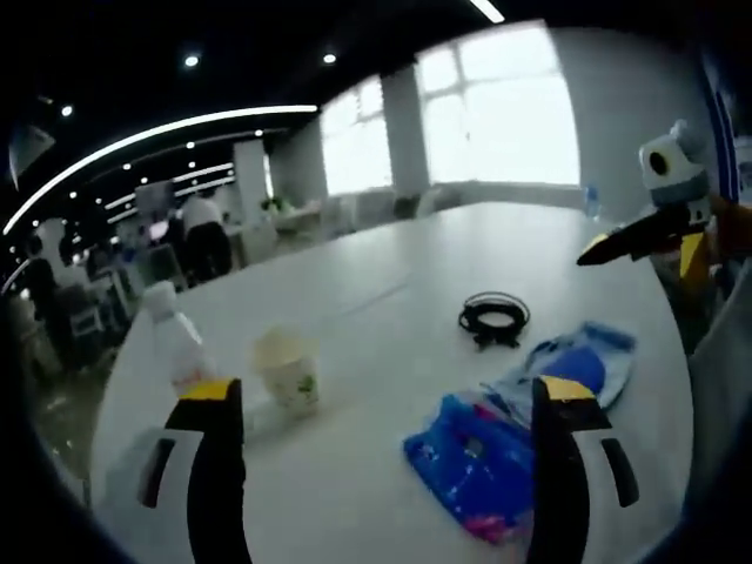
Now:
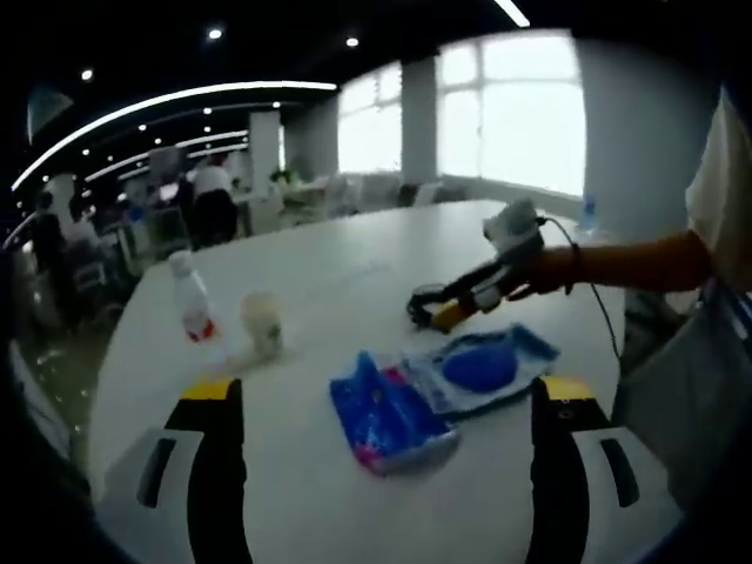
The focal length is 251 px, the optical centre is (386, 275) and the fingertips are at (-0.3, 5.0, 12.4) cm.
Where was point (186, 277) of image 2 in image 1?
[168, 320]
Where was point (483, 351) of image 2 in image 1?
[566, 360]
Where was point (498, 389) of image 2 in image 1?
[595, 400]
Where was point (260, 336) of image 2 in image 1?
[287, 392]
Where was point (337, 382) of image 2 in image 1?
[413, 440]
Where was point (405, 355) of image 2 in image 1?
[486, 384]
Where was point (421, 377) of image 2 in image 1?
[518, 408]
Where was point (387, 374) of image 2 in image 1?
[478, 415]
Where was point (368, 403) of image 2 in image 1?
[463, 459]
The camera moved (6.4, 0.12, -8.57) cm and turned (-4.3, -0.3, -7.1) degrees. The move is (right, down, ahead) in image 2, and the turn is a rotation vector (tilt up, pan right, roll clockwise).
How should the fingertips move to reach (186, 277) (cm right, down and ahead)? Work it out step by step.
In image 1: (168, 320)
Lens distortion: too large to triangulate
Depth ≈ 23.1 cm
Right of the camera ≈ -24.2 cm
Down from the camera ≈ 0.2 cm
Offset = (right, down, depth) − fingertips = (-24.2, 0.2, 23.1) − (-0.3, 5.0, 12.4) = (-23.9, -4.8, 10.7) cm
Would the fingertips close on that exact spot? no
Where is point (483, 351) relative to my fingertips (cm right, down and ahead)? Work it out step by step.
In image 1: (566, 360)
Lens distortion: too large to triangulate
Depth ≈ 32.4 cm
Right of the camera ≈ 13.8 cm
Down from the camera ≈ 10.8 cm
Offset = (right, down, depth) − fingertips = (13.8, 10.8, 32.4) − (-0.3, 5.0, 12.4) = (14.1, 5.8, 20.0) cm
Would the fingertips close on that exact spot? no
